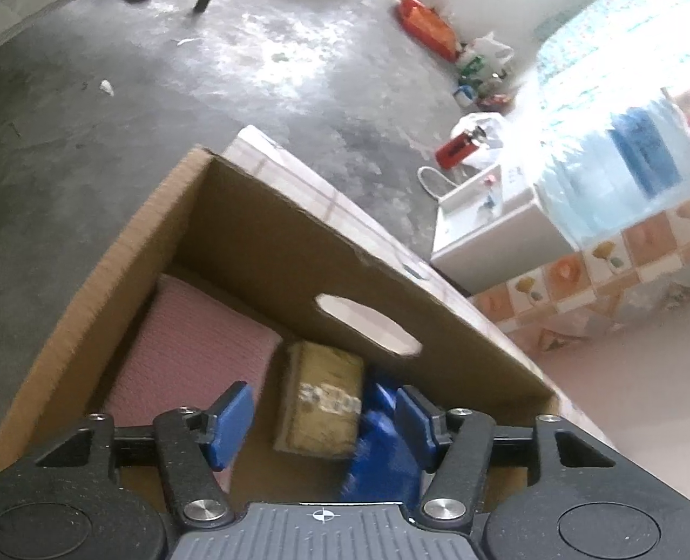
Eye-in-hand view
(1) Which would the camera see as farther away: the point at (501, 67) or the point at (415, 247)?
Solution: point at (501, 67)
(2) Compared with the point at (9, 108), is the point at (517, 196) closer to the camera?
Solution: No.
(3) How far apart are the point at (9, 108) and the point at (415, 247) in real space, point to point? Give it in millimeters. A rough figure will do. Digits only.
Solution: 1017
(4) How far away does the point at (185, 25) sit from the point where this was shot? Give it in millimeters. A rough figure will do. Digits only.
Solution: 886
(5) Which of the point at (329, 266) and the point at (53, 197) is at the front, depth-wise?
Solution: point at (329, 266)
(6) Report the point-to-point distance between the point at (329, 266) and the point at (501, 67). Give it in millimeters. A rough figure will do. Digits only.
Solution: 1972
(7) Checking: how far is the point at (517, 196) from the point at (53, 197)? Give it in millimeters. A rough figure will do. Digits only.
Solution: 947
